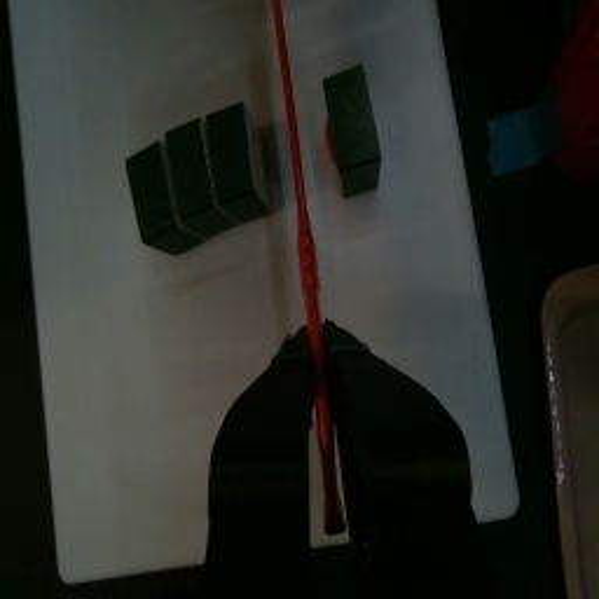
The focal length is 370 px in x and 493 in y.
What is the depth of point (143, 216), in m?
0.183
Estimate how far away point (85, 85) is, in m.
0.241
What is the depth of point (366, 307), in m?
0.203
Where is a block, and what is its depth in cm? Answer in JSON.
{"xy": [352, 122], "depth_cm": 16.8}
